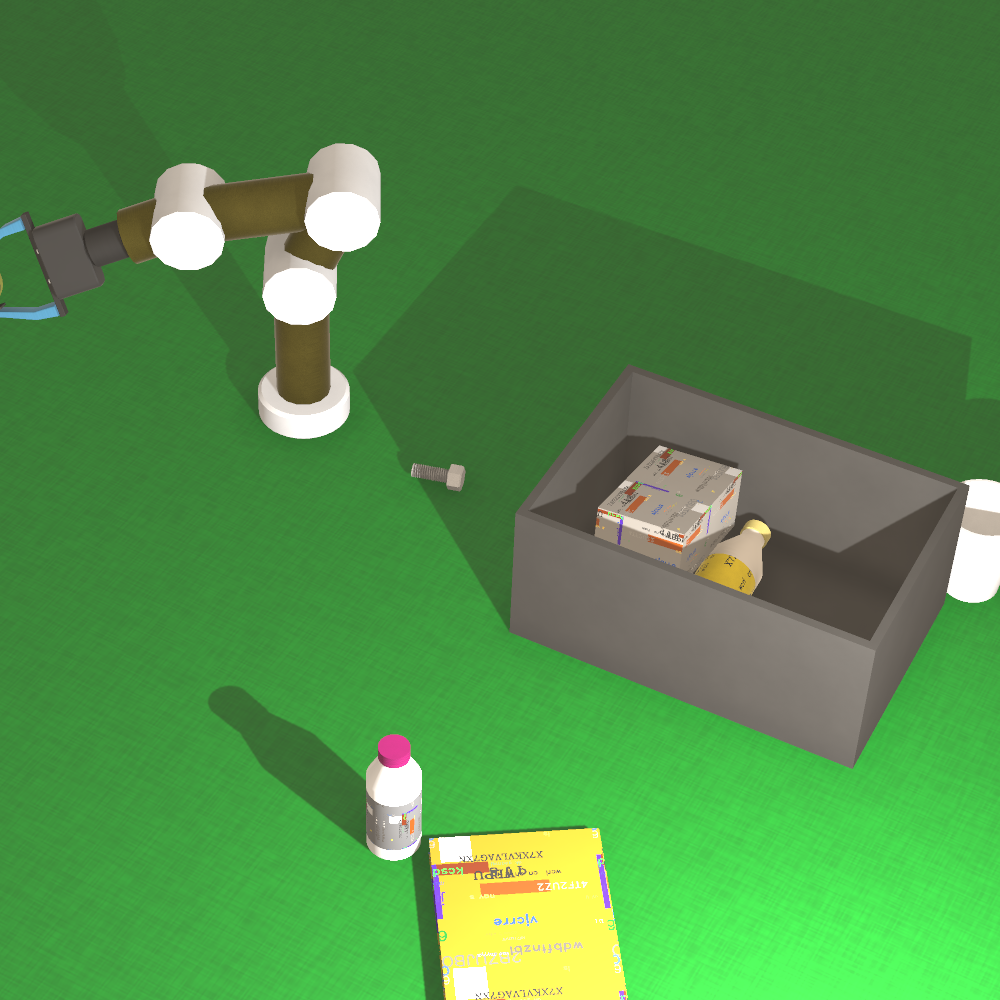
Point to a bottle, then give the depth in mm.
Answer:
[393,800], 2333 mm

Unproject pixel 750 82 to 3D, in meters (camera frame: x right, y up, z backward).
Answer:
(0.332, 0.553, -3.355)

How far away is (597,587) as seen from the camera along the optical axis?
250.7 cm

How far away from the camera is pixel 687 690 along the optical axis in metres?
2.538

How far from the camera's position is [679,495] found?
2588 millimetres

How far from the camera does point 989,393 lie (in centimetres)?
291.2

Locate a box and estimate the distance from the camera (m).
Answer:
[672, 508], 2.563 m

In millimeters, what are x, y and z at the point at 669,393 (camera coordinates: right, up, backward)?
(177, 111, -2652)

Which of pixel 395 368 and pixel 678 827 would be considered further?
pixel 395 368

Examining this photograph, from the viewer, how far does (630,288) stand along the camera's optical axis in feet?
9.944

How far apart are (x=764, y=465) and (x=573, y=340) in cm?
39.1

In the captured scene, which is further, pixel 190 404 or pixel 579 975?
pixel 190 404

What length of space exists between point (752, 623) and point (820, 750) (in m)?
0.162

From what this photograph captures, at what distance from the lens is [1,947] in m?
2.306

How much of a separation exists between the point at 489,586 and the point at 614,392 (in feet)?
0.794

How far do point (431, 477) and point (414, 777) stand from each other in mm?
511

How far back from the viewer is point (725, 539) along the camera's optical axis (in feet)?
8.920

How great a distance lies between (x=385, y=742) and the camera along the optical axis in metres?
2.324
